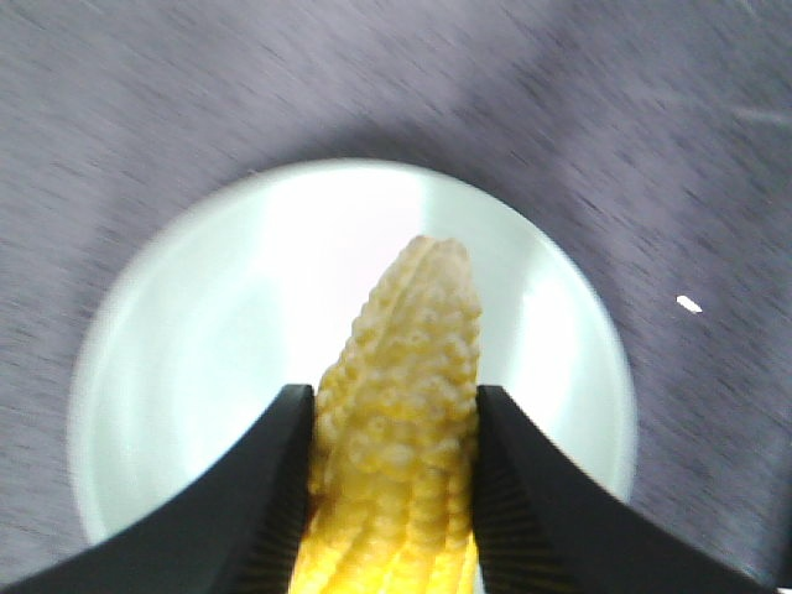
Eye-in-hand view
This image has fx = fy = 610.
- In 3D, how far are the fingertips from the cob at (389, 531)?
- Close to 2.2 cm.
